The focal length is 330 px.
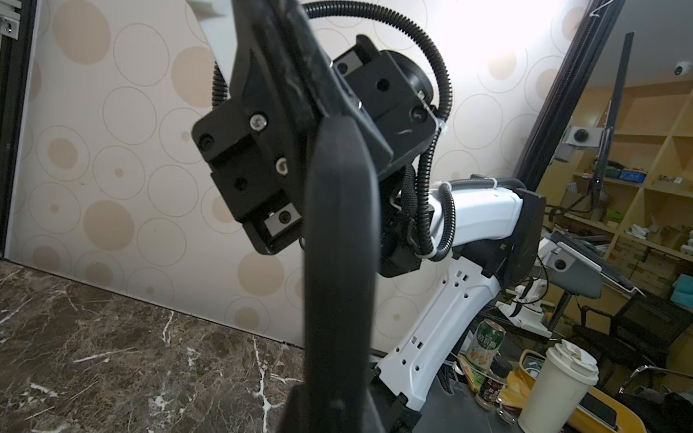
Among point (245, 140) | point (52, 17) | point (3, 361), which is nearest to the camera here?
point (245, 140)

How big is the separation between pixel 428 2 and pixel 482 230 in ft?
1.56

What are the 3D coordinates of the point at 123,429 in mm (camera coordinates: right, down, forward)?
(-288, 256, 405)

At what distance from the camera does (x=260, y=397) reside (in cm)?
53.8

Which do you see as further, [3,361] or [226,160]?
[3,361]

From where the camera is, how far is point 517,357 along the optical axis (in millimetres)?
1186

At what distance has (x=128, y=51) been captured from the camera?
59.5 cm

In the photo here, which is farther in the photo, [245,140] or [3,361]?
[3,361]

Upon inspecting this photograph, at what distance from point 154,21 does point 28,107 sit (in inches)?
11.63

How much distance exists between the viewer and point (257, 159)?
158 mm

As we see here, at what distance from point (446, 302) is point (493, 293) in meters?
0.06

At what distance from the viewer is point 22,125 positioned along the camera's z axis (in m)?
0.60

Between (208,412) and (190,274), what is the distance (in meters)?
0.31

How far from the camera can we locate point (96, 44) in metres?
0.59

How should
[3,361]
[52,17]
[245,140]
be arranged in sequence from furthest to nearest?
[52,17], [3,361], [245,140]

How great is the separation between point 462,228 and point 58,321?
24.96 inches

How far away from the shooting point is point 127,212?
0.66 meters

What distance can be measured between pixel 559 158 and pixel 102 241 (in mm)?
986

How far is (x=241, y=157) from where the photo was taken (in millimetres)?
157

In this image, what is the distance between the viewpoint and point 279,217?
6.36 inches

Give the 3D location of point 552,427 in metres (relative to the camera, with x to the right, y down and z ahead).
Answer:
(0.421, 0.405, 0.707)

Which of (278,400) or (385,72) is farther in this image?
(278,400)

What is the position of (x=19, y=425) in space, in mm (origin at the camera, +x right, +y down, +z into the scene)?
(-384, 229, 361)
